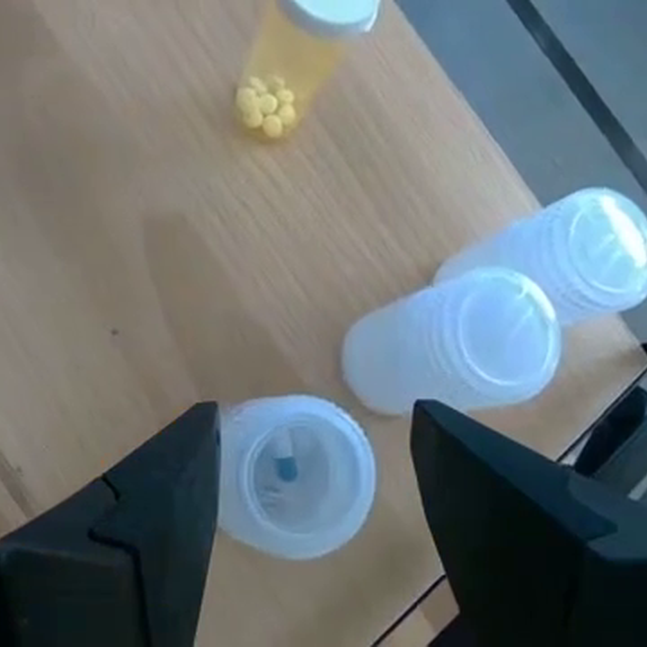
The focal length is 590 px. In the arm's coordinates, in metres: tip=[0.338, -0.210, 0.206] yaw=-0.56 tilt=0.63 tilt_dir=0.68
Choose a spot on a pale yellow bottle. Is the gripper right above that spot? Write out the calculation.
Pale yellow bottle: pixel (308, 29)
Where the gripper would land: (253, 438)
Gap right in the image ≈ 0.000 m
Gap up in the image ≈ 0.092 m
Image right, in the arm's axes = (cos(yaw), sin(yaw)) = (cos(-0.56), sin(-0.56)) = (0.847, -0.531)
Image up, in the arm's axes = (-sin(yaw), cos(yaw)) = (0.531, 0.847)
Move = gap right × image right + gap up × image up = 0.000 × (0.847, -0.531) + 0.092 × (0.531, 0.847) = (0.049, 0.078) m
New position = tip + move = (0.338, -0.210) + (0.049, 0.078) = (0.387, -0.132) m
Distance to move = √(0.049² + 0.078²) = 0.092 m
Lined up (within 0.02 m)? 0.092 ≥ 0.02, so no
